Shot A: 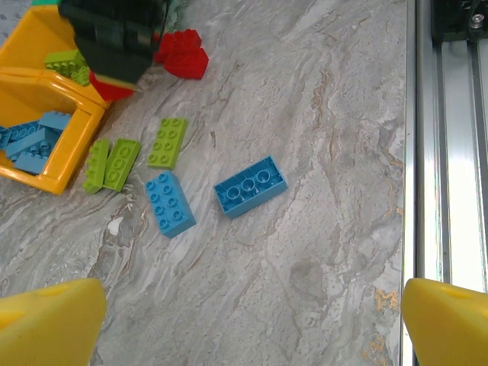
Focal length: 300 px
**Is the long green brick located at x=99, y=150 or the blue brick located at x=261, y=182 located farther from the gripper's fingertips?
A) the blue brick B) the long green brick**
B

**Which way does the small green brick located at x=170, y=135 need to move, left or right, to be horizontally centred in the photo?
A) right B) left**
A

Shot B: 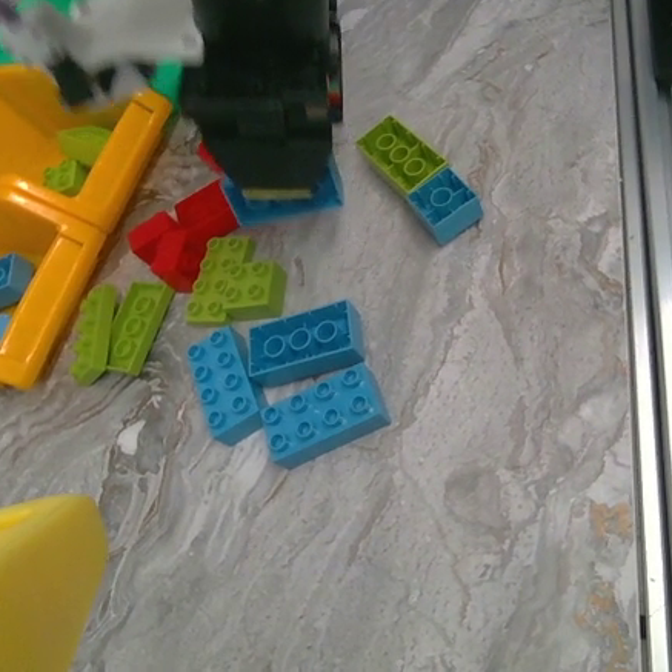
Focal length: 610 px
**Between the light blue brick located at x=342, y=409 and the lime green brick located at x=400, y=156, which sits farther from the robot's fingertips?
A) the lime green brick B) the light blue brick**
A

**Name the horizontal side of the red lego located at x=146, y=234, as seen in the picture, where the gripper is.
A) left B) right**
B

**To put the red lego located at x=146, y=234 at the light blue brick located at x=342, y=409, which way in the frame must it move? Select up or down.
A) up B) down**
B

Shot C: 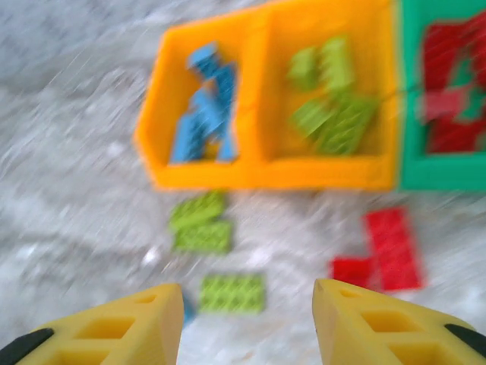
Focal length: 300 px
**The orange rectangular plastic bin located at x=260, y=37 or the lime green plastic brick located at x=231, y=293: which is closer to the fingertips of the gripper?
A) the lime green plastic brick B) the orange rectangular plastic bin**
A

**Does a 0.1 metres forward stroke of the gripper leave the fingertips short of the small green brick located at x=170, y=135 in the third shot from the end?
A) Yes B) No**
A

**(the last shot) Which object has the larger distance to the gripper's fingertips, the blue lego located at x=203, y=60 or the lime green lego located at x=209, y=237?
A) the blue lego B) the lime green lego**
A

